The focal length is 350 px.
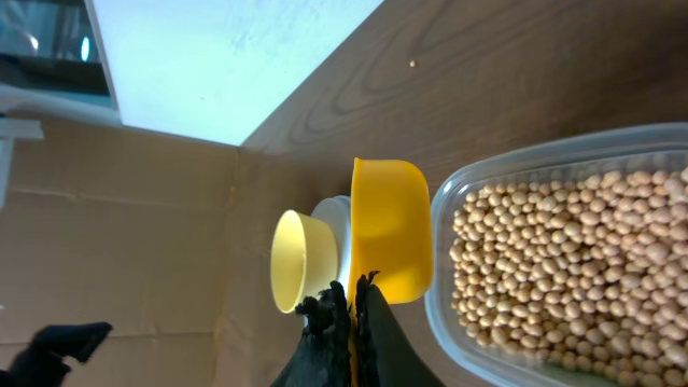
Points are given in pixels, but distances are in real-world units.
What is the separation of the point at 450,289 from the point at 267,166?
68.5 cm

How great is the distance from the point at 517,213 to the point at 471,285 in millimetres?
50

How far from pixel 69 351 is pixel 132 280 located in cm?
63.8

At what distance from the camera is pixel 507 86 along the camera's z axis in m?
0.276

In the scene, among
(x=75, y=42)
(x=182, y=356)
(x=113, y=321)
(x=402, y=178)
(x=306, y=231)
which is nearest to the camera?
(x=402, y=178)

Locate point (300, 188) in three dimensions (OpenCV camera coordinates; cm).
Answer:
(-7.8, -1.0, 63.9)

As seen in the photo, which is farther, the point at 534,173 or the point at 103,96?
the point at 103,96

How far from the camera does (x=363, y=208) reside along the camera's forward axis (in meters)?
0.133

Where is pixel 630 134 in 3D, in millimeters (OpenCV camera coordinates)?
(116, -24, 141)

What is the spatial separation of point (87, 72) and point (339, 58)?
76.4cm

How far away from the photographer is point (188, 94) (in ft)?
2.618

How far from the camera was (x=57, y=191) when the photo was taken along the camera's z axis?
0.943 meters

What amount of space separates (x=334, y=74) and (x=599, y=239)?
0.479 m

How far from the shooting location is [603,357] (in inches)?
6.14

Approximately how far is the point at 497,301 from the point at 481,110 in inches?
6.60

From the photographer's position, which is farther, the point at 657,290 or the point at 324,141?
the point at 324,141

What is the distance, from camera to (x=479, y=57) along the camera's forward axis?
0.999ft

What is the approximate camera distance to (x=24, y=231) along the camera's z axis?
90.1 cm

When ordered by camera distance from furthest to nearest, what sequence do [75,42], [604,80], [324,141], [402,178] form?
[75,42] > [324,141] > [604,80] > [402,178]

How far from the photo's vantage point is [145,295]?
1017 millimetres

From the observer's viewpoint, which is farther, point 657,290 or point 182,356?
point 182,356

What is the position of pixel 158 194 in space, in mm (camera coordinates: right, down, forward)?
(-568, 3, 1063)

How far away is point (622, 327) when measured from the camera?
0.153 metres
